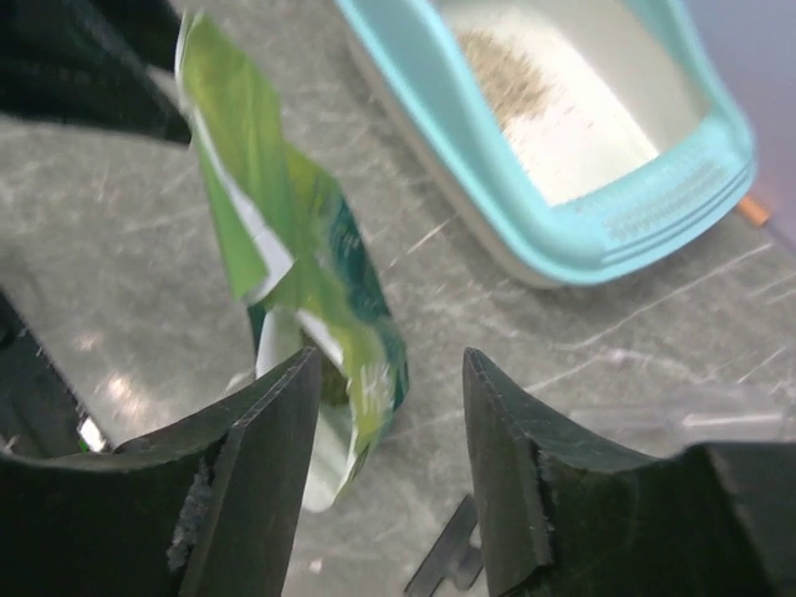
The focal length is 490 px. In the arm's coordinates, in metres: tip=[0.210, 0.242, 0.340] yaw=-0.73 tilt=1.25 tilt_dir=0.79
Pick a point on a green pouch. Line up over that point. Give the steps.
Green pouch: at (300, 285)
Going straight down, the gripper lands at: (369, 415)
Error right in the picture ≈ -0.040 m
Error up in the picture ≈ 0.063 m
Picture right, in the arm's axes = (cos(yaw), sin(yaw)) = (cos(-0.73), sin(-0.73)) = (0.745, -0.667)
Picture up, in the arm's axes = (-sin(yaw), cos(yaw)) = (0.667, 0.745)
Move = error right · picture right + error up · picture up = -0.040 · (0.745, -0.667) + 0.063 · (0.667, 0.745) = (0.012, 0.074) m
Target = tip + move = (0.210, 0.242) + (0.012, 0.074) = (0.222, 0.316) m
Length of the move = √(0.012² + 0.074²) = 0.075 m
Lined up before moving (within 0.02 m)? 0.075 ≥ 0.02, so no
